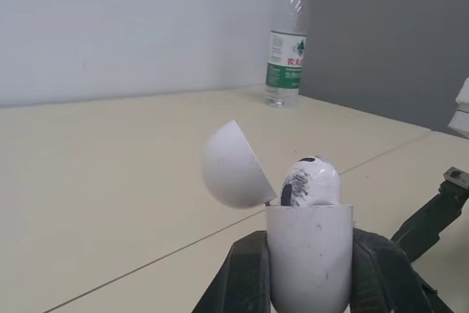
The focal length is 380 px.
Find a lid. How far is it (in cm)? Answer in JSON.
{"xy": [233, 175], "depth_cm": 9.0}
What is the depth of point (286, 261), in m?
0.081
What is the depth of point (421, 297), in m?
0.067
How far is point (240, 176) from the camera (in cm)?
9.1
